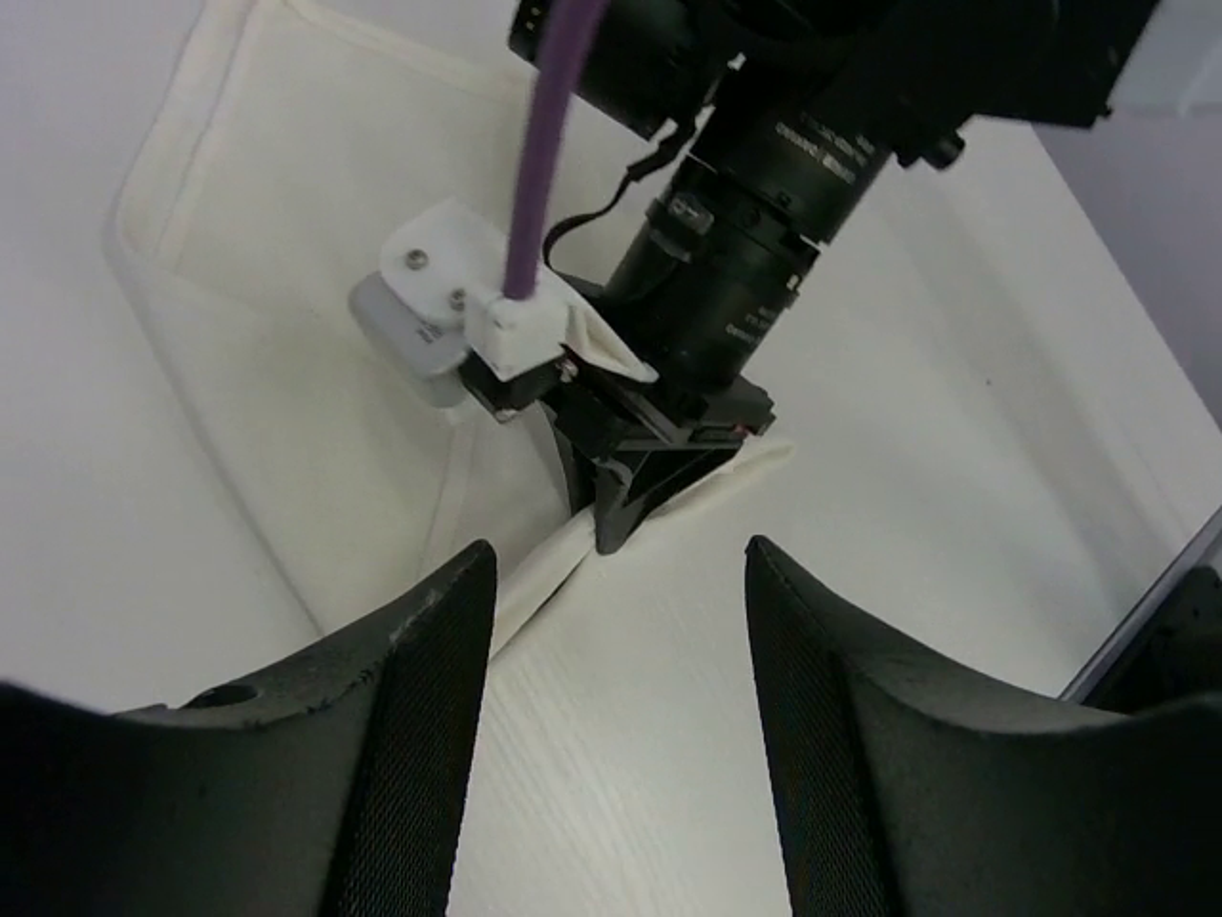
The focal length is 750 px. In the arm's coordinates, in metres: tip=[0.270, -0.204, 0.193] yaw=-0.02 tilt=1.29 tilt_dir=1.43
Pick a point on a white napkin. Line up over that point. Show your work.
White napkin: at (312, 128)
Going straight down, the gripper lands at: (439, 659)
Error right in the picture ~ -0.084 m
Error up in the picture ~ 0.236 m
Picture right, in the arm's axes = (cos(yaw), sin(yaw)) = (cos(-0.02), sin(-0.02)) = (1.000, -0.020)
Picture up, in the arm's axes = (-sin(yaw), cos(yaw)) = (0.020, 1.000)
Move = error right * picture right + error up * picture up = -0.084 * (1.000, -0.020) + 0.236 * (0.020, 1.000) = (-0.079, 0.238) m
New position = tip + move = (0.270, -0.204) + (-0.079, 0.238) = (0.191, 0.034) m
Distance to move = sqrt((-0.079)**2 + 0.238**2) = 0.251 m
Lined up before the move (within 0.02 m)? 0.251 >= 0.02, so no
